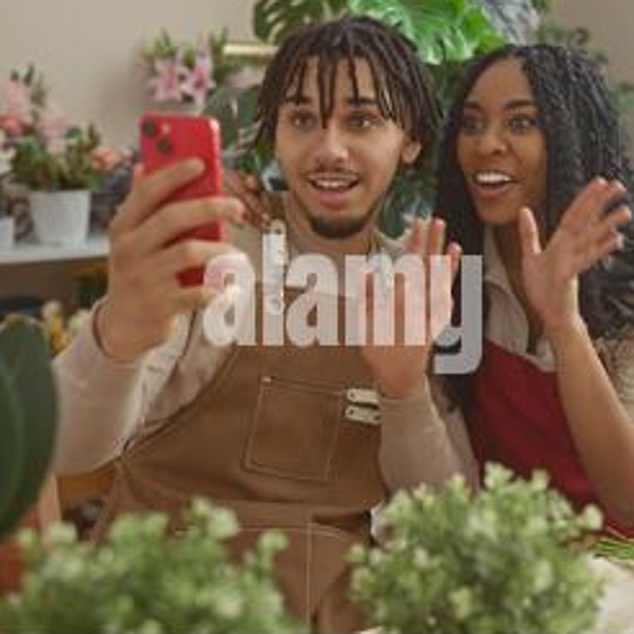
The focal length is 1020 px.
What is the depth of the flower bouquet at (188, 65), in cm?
261.1
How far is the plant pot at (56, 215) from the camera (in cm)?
221.5
